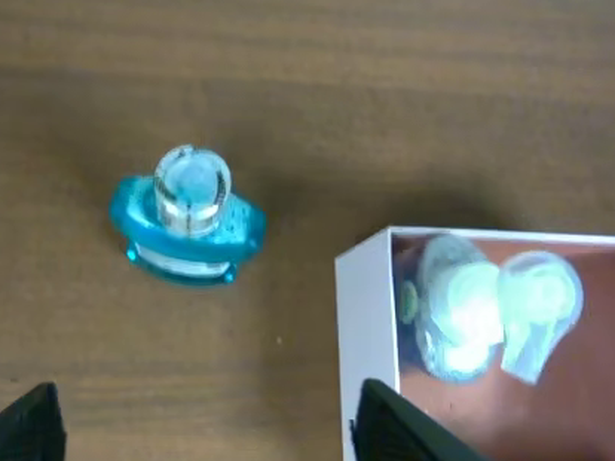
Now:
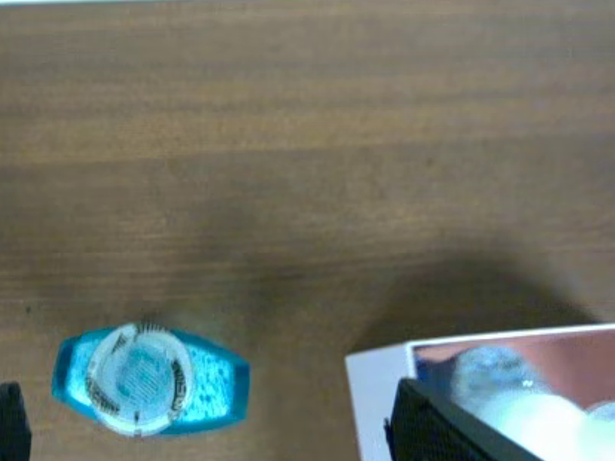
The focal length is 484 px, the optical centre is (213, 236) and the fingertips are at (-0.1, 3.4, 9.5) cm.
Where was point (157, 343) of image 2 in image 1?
[206, 160]
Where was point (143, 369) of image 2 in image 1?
[195, 175]
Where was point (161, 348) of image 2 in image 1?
[209, 163]
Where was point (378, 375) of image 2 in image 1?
[360, 264]
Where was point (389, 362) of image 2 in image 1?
[372, 250]
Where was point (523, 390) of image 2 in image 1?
[470, 264]
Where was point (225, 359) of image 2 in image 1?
[247, 204]
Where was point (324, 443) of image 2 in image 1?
[308, 326]
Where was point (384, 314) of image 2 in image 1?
[371, 229]
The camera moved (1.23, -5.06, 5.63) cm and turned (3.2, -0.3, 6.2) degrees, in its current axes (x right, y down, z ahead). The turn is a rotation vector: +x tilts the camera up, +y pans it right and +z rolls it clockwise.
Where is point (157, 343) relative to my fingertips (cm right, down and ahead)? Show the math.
Same point in image 1: (206, 160)
Lens distortion: small
Corrected for the turn = (206, 160) rotated by (-3.2, 0.3, -6.2) degrees = (202, 188)
Disparity in y = 188 − 343 = -155 px
Pixels from centre = 188 − 236 = -48 px
Depth = (focal length × move down − pixels from centre × move ahead) / disparity = (484 × (-5.06) − (-48) × 5.63) / (-155) = (-2449.04 − (-270.24)) / (-155) = -2178.8 / (-155) = 14.1 cm
Right of the camera = (x − centre x) × depth / focal length = (157 − 213) × 14.1 / 484 = -1.6 cm
Down from the camera = (y − centre y) × depth / focal length = (343 − 236) × 14.1 / 484 = 3.1 cm
From the fingertips = (right, down, depth) − fingertips = (-1.6, 3.1, 14.1) − (-0.1, 3.4, 9.5) = (-1.5, -0.3, 4.6) cm
Between the fingers? no
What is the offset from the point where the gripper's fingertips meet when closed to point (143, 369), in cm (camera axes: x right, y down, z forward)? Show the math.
Same point in image 1: (195, 175)
Lens distortion: small
Corrected for the turn = (195, 175) rotated by (-3.2, 0.3, -6.2) degrees = (193, 204)
Disparity in y = 204 − 369 = -165 px
Pixels from centre = 204 − 236 = -32 px
Depth = (focal length × move down − pixels from centre × move ahead) / disparity = (484 × (-5.06) − (-32) × 5.63) / (-165) = (-2449.04 − (-180.16)) / (-165) = -2268.88 / (-165) = 13.8 cm
Right of the camera = (x − centre x) × depth / focal length = (143 − 213) × 13.8 / 484 = -2.0 cm
Down from the camera = (y − centre y) × depth / focal length = (369 − 236) × 13.8 / 484 = 3.8 cm
From the fingertips = (right, down, depth) − fingertips = (-2.0, 3.8, 13.8) − (-0.1, 3.4, 9.5) = (-1.9, 0.4, 4.3) cm
Between the fingers? no
